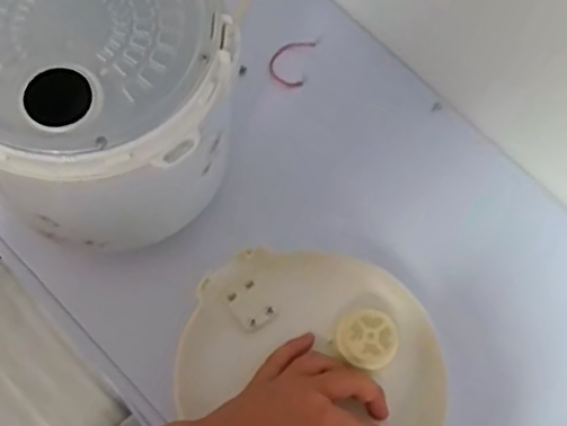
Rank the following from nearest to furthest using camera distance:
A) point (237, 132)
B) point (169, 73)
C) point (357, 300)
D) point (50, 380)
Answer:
point (169, 73)
point (357, 300)
point (237, 132)
point (50, 380)

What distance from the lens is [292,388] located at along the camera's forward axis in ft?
1.501

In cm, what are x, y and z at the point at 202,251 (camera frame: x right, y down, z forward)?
(-7.1, 3.4, 56.8)

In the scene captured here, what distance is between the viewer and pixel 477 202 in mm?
613

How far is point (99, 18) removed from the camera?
431mm

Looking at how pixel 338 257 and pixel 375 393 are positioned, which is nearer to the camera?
pixel 375 393

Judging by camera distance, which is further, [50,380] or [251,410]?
[50,380]

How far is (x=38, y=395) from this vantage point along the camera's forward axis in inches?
59.26

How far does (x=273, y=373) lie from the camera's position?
1.598 feet

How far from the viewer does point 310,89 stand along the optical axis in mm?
646

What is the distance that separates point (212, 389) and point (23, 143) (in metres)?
0.228

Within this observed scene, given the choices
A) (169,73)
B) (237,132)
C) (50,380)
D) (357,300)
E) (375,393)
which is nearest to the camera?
(169,73)

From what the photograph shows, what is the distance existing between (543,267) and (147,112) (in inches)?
14.80

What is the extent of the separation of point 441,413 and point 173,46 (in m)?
0.332

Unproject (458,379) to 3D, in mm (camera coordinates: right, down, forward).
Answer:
(151, 145, 570)

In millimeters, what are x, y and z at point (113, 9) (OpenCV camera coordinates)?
(-110, -130, 434)

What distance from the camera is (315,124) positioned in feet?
2.072

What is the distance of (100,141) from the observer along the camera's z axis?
1.284 ft

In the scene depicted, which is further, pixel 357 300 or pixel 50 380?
pixel 50 380

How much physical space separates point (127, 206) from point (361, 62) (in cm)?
29.1

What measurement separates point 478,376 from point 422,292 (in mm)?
86

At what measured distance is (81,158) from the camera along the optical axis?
0.392 meters

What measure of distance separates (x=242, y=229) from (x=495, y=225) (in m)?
0.226
